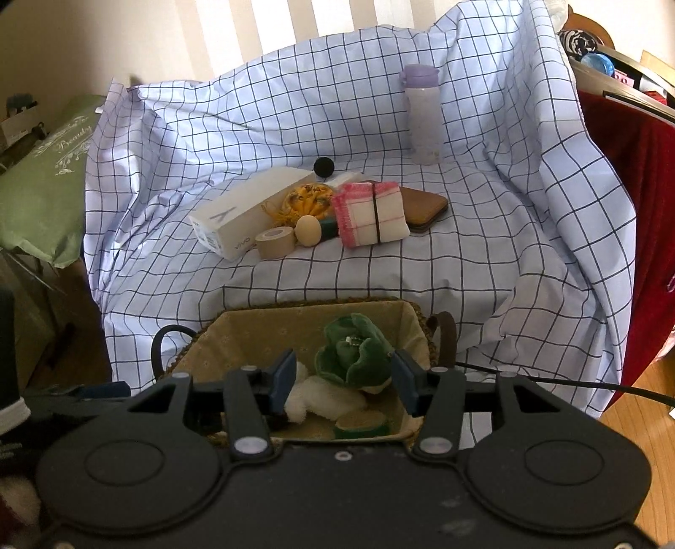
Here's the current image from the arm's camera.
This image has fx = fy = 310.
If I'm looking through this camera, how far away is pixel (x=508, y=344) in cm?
About 30.1 cm from the camera.
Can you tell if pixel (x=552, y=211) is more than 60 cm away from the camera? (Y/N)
N
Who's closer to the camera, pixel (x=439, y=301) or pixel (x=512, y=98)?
pixel (x=439, y=301)
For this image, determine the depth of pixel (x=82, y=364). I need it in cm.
104.7 cm.
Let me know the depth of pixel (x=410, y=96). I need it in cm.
About 46.3 cm.
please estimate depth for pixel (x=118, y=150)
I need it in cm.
It's 45.9 cm away.
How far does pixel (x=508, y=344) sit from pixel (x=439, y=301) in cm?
Looks like 9.2 cm.
